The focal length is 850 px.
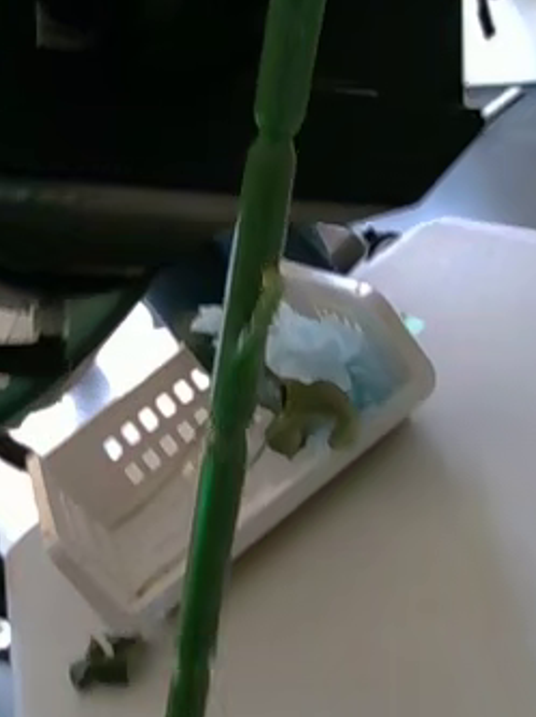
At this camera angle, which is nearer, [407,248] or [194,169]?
[194,169]

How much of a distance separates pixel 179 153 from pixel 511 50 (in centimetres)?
379.7

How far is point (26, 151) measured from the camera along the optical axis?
11.9 centimetres

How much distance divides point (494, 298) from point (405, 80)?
75.5 cm

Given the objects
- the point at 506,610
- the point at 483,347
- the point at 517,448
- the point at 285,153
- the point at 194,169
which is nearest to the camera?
the point at 285,153

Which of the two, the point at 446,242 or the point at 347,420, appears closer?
the point at 347,420

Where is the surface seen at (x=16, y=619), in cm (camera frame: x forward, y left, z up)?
(90.2, 27.1, -28.1)

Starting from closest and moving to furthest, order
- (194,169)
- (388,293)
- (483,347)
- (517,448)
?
(194,169) → (517,448) → (483,347) → (388,293)

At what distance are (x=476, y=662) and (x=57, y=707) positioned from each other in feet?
1.29

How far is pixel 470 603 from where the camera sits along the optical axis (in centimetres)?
56.8

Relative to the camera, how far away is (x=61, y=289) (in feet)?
0.62

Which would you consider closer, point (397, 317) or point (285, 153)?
point (285, 153)

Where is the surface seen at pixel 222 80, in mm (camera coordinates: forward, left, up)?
(128, 7, 42)

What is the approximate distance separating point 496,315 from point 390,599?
0.35 meters

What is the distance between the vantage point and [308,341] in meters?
0.73

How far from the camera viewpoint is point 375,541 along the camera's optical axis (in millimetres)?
673

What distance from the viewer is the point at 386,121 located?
142 millimetres

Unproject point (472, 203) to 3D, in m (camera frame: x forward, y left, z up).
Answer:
(3.032, -0.729, 0.553)

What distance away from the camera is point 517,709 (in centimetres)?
48.6

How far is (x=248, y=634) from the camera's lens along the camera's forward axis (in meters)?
0.67

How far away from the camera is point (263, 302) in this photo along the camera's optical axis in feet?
0.31

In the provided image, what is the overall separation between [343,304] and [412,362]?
0.300ft

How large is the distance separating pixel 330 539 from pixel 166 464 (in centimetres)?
29.5
